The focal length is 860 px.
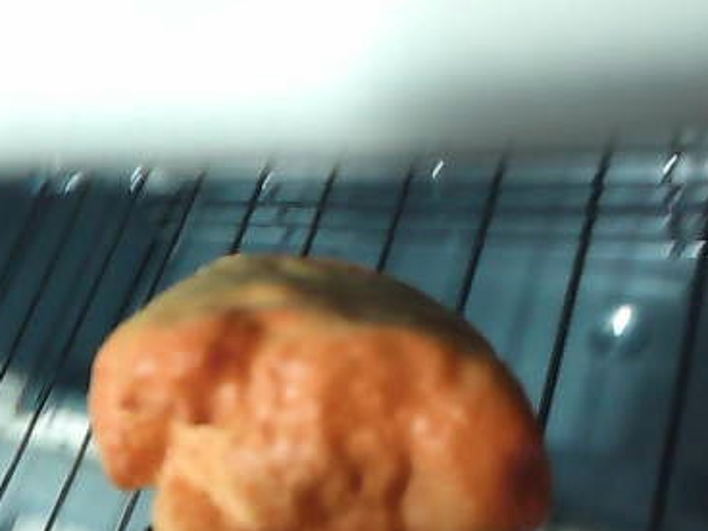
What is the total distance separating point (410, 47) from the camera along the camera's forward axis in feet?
0.239

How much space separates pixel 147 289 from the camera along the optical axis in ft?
1.049

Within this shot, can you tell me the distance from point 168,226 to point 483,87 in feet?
0.892

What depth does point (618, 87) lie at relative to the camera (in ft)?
0.235

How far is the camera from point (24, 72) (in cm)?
9.2

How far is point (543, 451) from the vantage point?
0.086 meters

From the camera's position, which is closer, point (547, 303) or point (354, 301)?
point (354, 301)

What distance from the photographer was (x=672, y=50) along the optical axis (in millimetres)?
67

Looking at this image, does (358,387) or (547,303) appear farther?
(547,303)

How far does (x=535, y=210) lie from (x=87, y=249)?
6.21 inches

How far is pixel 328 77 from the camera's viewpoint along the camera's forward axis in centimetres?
7.9

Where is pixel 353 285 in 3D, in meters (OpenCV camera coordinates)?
(0.000, 0.002, 0.095)

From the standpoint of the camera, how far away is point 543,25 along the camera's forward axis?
0.222ft

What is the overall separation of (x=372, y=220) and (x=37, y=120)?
0.204 metres

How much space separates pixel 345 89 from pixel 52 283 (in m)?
0.243

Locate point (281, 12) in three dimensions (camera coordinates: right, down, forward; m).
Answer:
(-0.006, -0.022, 0.075)

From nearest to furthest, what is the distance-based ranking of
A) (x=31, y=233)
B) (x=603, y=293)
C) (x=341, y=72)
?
1. (x=341, y=72)
2. (x=603, y=293)
3. (x=31, y=233)
